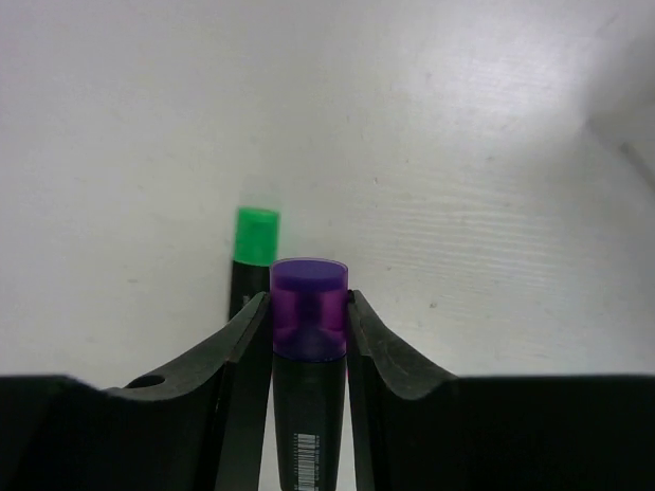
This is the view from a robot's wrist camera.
The green highlighter located at (x=252, y=254) and the purple cap located at (x=310, y=339) sit about 118 millimeters from each other.
From the look of it, the purple cap located at (x=310, y=339) is 137 millimeters from the camera.
The camera sees the green highlighter located at (x=252, y=254) at a depth of 246 millimeters.
As for point (x=547, y=54) and point (x=52, y=375), the farther away is point (x=52, y=375).
Straight-line distance, point (x=217, y=76) to point (x=52, y=375): 240 millimeters.
Seen from the camera, point (x=20, y=30) lies at a depth of 259 millimeters.
The distance from the camera to point (x=404, y=107) is 233 millimeters.
Of the pair point (x=405, y=363) and point (x=217, y=76), the one farther out is point (x=217, y=76).
